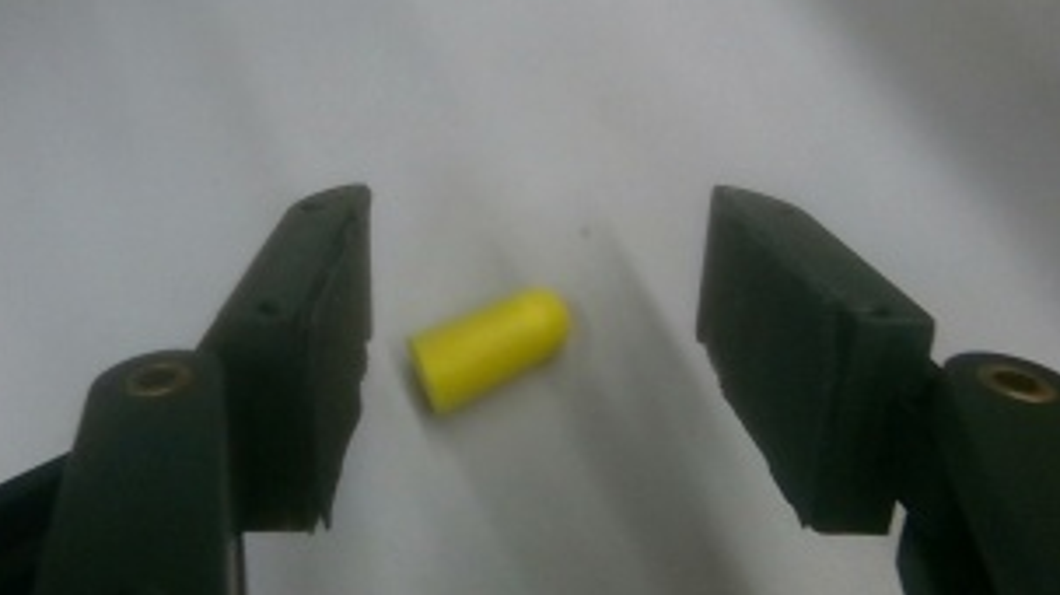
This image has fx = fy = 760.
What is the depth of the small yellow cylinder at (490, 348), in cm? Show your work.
Physical size ≈ 1.1 cm
Opposite edges: (476, 311), (504, 382)
Apparent size = √((504 - 476)² + (382 - 311)²) = 76 px
Depth = focal length × physical size / apparent size = 760 × 1.1 / 76 = 11.0 cm
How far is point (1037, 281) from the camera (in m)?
0.12
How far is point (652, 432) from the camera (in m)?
0.12
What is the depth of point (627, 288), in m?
0.12
